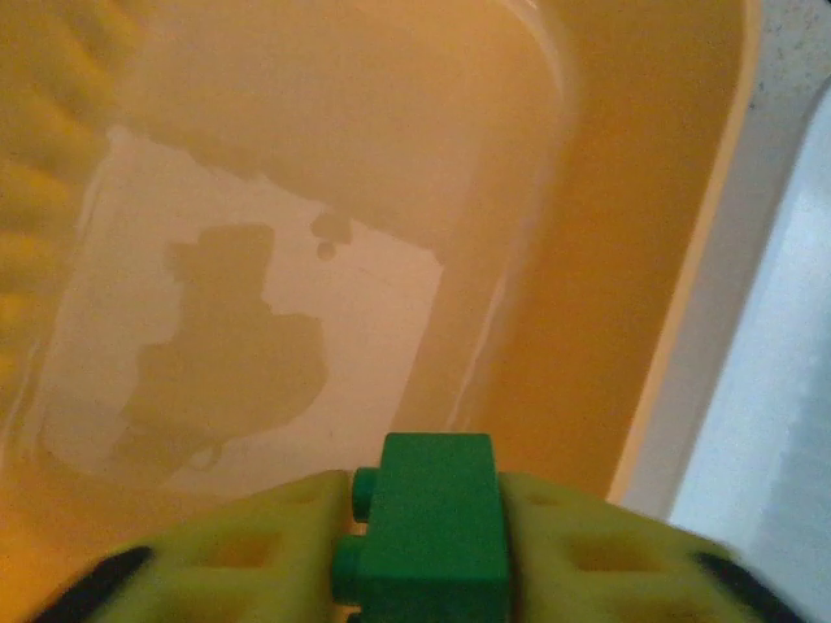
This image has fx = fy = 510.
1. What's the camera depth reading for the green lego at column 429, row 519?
3.0 inches
